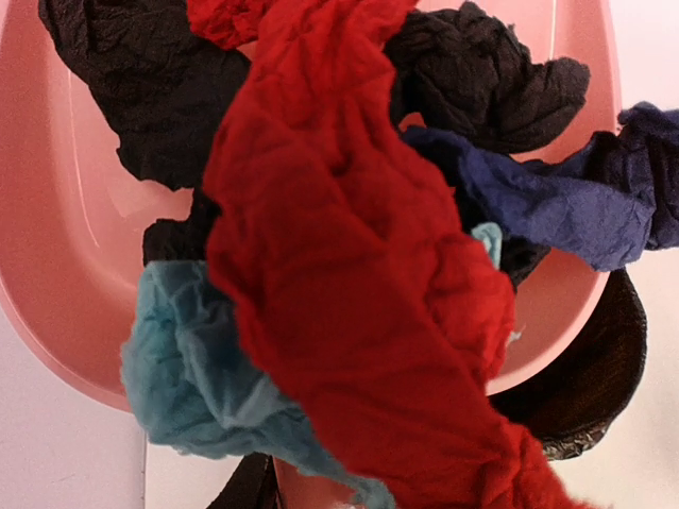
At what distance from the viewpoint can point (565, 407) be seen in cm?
17.7

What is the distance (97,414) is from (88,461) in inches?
3.18

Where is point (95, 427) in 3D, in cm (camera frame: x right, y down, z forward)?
(-37.8, 27.3, 42.9)

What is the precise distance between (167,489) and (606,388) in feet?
1.932

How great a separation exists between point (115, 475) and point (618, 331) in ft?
2.196

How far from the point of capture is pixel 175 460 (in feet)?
1.552

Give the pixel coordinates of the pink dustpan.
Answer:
(41, 267)

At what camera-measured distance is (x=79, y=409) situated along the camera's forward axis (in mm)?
411

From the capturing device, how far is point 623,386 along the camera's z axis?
6.49 inches

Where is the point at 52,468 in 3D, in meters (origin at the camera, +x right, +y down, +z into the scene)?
(-0.382, 0.291, 0.318)

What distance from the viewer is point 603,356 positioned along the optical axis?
0.190m

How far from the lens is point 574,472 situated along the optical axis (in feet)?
1.156

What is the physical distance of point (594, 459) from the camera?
353 mm

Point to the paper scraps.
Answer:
[350,288]

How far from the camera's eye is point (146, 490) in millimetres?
445

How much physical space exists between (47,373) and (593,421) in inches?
23.57
